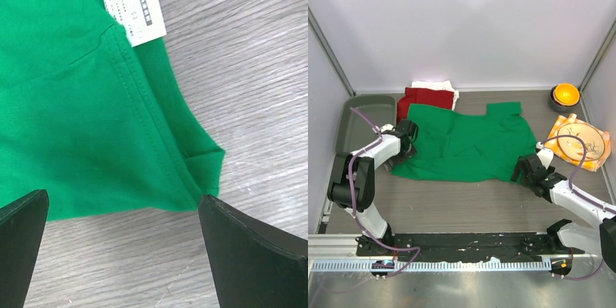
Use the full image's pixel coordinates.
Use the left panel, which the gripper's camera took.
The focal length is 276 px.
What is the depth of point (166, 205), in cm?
16.9
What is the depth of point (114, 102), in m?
0.162
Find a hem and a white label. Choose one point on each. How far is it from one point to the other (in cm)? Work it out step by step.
Hem: pixel (145, 114), depth: about 16.0 cm
White label: pixel (137, 17), depth: about 15.6 cm
Difference in the image plane: about 5.4 cm
Depth difference = 16.0 - 15.6 = 0.4 cm
Total distance = sqrt(difference in the image plane^2 + depth difference^2) = sqrt(5.4^2 + 0.4^2) = 5.4 cm
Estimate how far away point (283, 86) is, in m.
0.153
